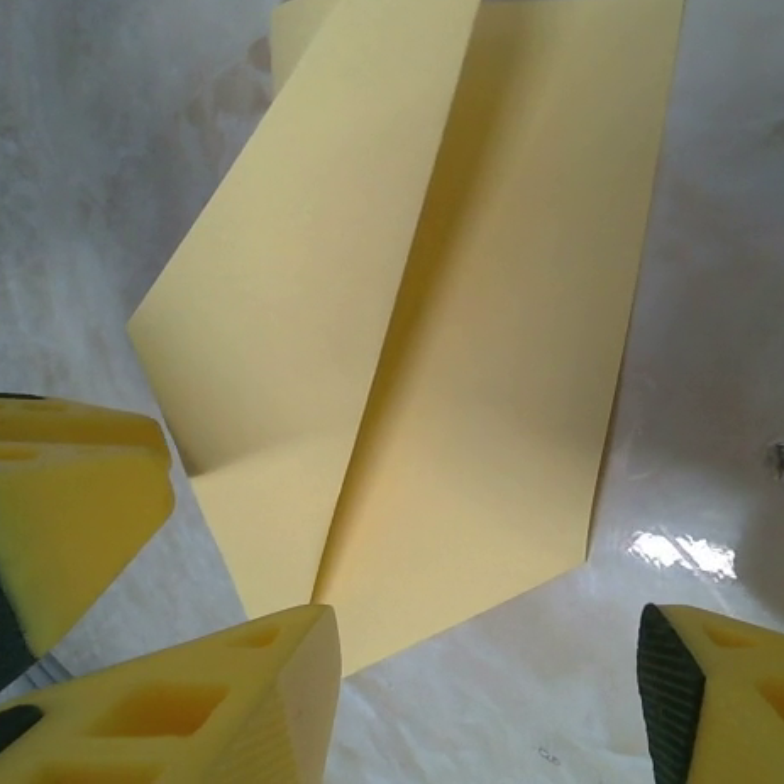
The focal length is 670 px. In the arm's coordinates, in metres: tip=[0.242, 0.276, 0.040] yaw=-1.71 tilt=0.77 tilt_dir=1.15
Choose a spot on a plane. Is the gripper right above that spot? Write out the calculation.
Plane: pixel (458, 327)
Where the gripper would land: (616, 553)
Error right in the image ≈ -0.037 m
Error up in the image ≈ 0.035 m
Image right, in the arm's axes = (cos(yaw), sin(yaw)) = (cos(-1.71), sin(-1.71)) = (-0.139, -0.990)
Image up, in the arm's axes = (-sin(yaw), cos(yaw)) = (0.990, -0.139)
Move = error right × image right + error up × image up = -0.037 × (-0.139, -0.990) + 0.035 × (0.990, -0.139) = (0.040, 0.032) m
Goal = tip + move = (0.242, 0.276) + (0.040, 0.032) = (0.282, 0.308) m
Distance to move = √(0.040² + 0.032²) = 0.051 m
Lined up (within 0.02 m)? 0.051 ≥ 0.02, so no
